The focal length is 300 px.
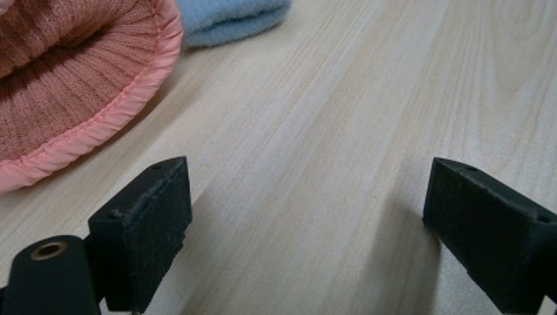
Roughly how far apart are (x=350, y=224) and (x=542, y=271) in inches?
2.04

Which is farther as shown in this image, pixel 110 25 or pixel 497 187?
pixel 110 25

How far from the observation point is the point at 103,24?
10.3 cm

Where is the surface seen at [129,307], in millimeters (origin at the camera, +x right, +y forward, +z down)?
(-31, 62, 31)

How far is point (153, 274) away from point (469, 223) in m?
0.077

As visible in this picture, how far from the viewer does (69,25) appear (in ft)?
0.302

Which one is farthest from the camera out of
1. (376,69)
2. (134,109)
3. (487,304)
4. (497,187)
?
(376,69)

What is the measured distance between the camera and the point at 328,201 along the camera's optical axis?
0.350ft

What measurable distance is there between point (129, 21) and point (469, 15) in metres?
0.163

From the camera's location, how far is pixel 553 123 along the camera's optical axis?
0.123 m

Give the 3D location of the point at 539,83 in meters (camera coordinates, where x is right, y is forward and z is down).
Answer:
(0.119, 0.133, -0.034)

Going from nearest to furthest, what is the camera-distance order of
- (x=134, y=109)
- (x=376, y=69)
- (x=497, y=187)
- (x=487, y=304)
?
(x=497, y=187)
(x=487, y=304)
(x=134, y=109)
(x=376, y=69)

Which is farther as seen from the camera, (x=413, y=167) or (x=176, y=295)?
(x=413, y=167)

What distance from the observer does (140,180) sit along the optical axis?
0.238 ft

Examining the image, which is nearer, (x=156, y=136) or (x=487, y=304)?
(x=487, y=304)

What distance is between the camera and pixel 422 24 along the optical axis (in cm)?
15.1

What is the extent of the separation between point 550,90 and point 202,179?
15.6cm

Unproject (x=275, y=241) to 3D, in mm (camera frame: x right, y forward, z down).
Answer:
(-1, 100, 28)

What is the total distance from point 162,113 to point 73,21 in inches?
1.69

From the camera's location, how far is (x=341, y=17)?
152 mm

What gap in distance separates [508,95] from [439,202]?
0.269 feet

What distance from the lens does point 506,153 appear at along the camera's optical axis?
0.382ft

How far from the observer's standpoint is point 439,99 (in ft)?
0.421
